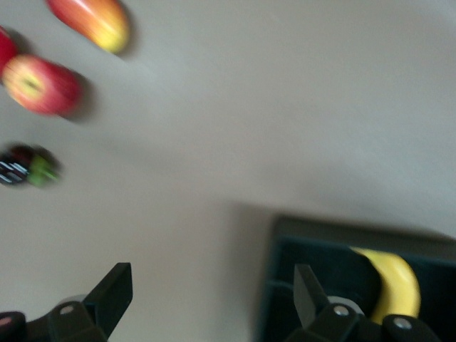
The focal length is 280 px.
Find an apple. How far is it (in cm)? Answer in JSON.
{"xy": [45, 87], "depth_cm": 33.4}
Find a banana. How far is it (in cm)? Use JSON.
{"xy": [400, 298], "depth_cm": 37.8}
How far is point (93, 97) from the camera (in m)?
0.39
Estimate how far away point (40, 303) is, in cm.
45.9
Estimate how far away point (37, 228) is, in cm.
43.5
